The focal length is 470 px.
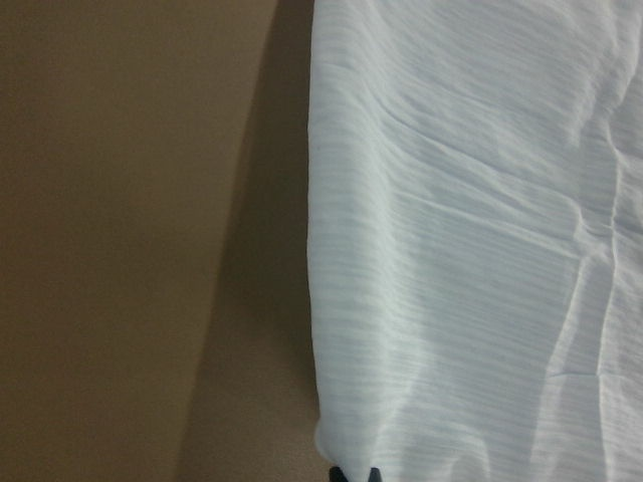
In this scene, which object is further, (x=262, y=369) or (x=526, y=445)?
(x=526, y=445)

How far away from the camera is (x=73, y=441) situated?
7.05 inches

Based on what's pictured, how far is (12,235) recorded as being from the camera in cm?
17.5

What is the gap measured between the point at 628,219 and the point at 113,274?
0.255m

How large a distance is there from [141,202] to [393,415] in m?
0.140

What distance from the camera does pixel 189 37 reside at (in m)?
0.193

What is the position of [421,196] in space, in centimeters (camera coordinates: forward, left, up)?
(21.6, -4.6, 2.2)

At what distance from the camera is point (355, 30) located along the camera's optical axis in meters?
0.196

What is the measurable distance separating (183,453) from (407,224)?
5.35 inches

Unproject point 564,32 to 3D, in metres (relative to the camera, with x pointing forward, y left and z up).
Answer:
(0.239, -0.124, 0.108)

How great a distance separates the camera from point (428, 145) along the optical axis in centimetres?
21.8

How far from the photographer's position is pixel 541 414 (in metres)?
0.230

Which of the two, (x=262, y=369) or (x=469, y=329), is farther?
(x=469, y=329)

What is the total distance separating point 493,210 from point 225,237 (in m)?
0.128

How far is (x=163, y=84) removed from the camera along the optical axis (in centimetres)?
19.0

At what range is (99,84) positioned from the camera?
0.184 metres

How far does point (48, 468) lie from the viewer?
17.6 cm

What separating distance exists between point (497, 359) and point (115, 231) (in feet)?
0.597

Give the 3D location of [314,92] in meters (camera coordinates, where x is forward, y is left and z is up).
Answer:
(0.186, 0.003, 0.060)

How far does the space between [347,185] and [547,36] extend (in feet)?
0.477

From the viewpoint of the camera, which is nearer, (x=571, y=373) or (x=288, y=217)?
(x=288, y=217)
